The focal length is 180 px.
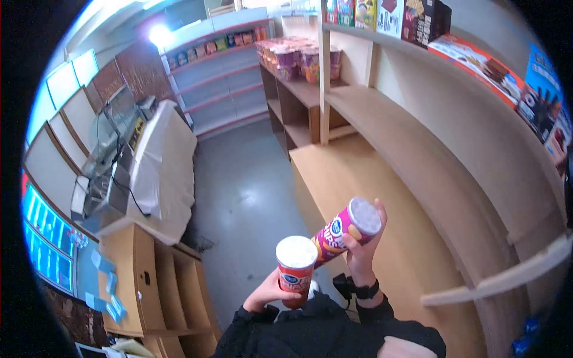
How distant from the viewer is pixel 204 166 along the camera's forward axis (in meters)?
1.889

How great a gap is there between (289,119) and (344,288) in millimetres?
1246

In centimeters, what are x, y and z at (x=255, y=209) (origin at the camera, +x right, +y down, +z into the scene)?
(-37.3, 19.1, 152.9)

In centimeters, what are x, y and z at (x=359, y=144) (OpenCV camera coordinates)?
(33.2, -23.7, 97.2)

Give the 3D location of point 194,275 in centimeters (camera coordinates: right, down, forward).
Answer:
(-78.7, 66.6, 109.0)

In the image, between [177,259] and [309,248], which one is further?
[177,259]

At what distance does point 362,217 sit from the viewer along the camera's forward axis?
284 mm

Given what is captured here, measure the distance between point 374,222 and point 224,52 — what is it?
228.9cm

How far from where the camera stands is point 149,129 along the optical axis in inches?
41.87

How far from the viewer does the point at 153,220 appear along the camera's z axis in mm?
836

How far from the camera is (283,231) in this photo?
4.631 feet

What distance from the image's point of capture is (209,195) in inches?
65.50

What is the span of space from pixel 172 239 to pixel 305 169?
97.7 cm

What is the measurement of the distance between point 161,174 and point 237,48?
5.403 ft

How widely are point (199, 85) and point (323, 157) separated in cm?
193.1

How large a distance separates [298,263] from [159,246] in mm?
1033

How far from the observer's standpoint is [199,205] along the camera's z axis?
61.00 inches

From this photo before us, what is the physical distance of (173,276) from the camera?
841mm

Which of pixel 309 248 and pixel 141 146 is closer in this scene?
pixel 309 248

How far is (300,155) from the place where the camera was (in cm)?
100.4
